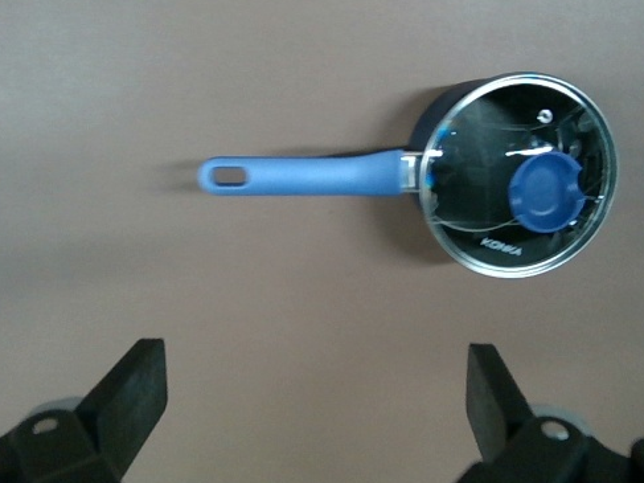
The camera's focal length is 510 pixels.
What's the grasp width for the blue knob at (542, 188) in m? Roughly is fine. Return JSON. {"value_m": 0.06}
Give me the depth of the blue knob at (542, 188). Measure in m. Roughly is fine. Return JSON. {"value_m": 0.38}
